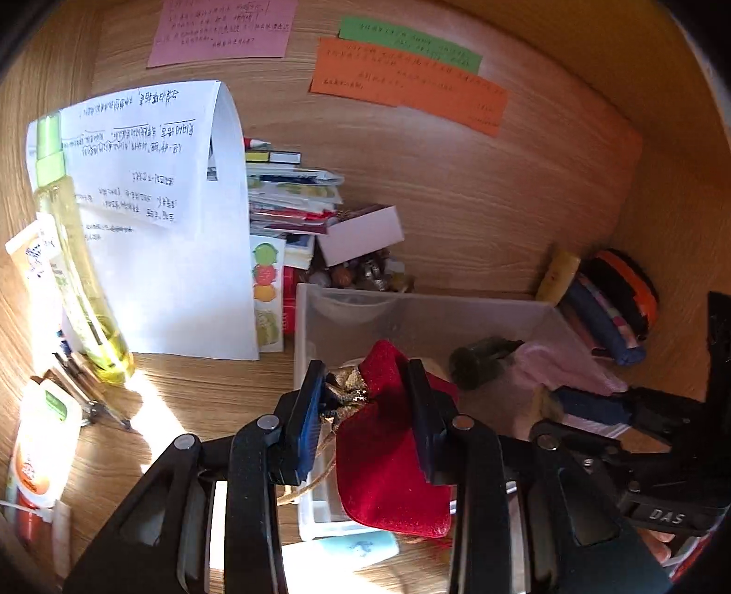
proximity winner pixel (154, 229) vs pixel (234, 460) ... Pixel (234, 460).
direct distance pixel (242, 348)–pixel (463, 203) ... 28.2 cm.
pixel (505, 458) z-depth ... 6.5 cm.
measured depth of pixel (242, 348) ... 22.3 cm.
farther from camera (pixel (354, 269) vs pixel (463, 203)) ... Pixel (463, 203).
